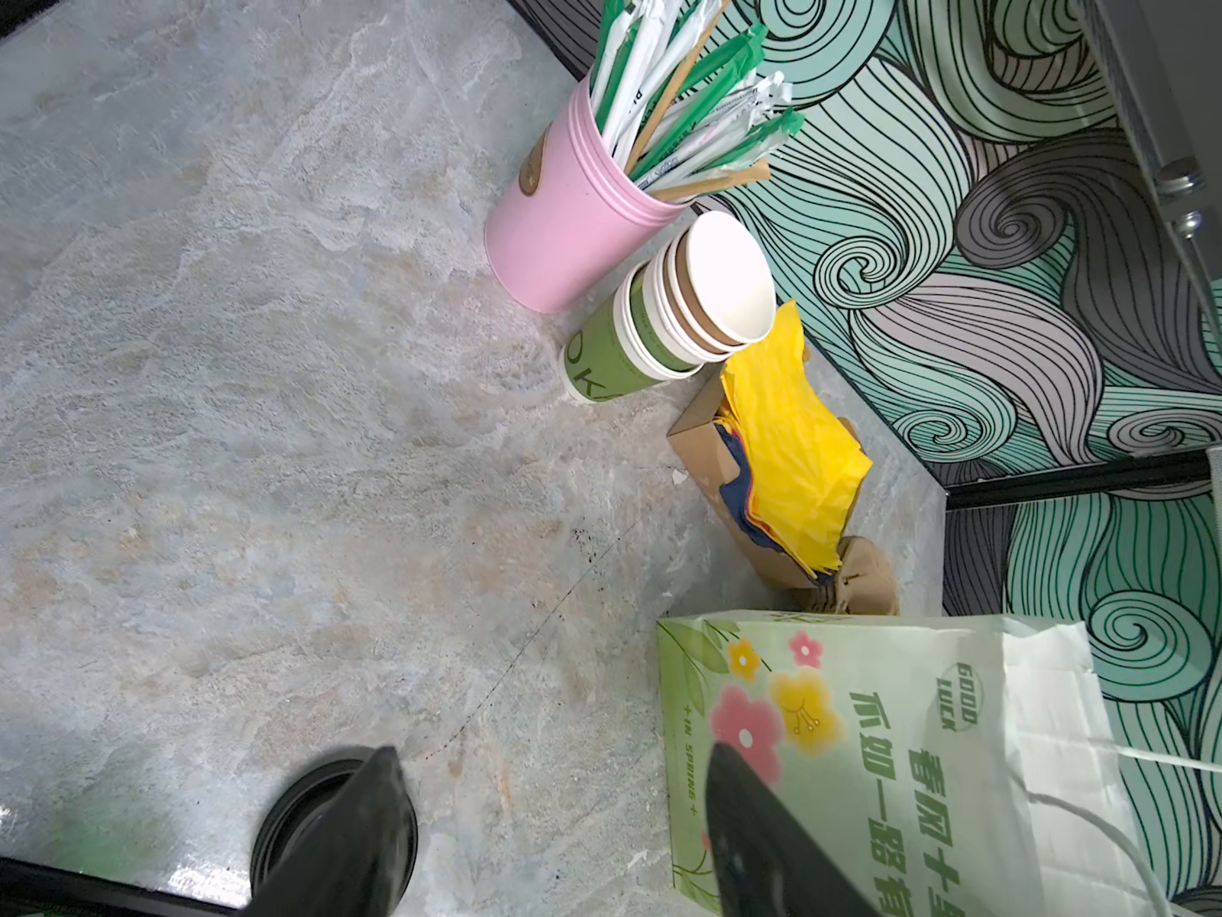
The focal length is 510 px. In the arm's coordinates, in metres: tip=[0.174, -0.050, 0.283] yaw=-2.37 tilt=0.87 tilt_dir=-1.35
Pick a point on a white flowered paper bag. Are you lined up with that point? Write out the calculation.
White flowered paper bag: at (899, 724)
Where the gripper would land if lowered straight down: (321, 649)
Error right in the picture ≈ 0.285 m
Error up in the picture ≈ -0.038 m
Picture right, in the arm's axes = (cos(yaw), sin(yaw)) = (cos(-2.37), sin(-2.37)) = (-0.717, -0.697)
Picture up, in the arm's axes = (-sin(yaw), cos(yaw)) = (0.697, -0.717)
Move = error right · picture right + error up · picture up = 0.285 · (-0.717, -0.697) + (-0.038) · (0.697, -0.717) = (-0.231, -0.171) m
Target = tip + move = (0.174, -0.050) + (-0.231, -0.171) = (-0.057, -0.221) m
Length of the move = √((-0.231)² + (-0.171)²) = 0.287 m
Lined up (within 0.02 m)? 0.287 ≥ 0.02, so no
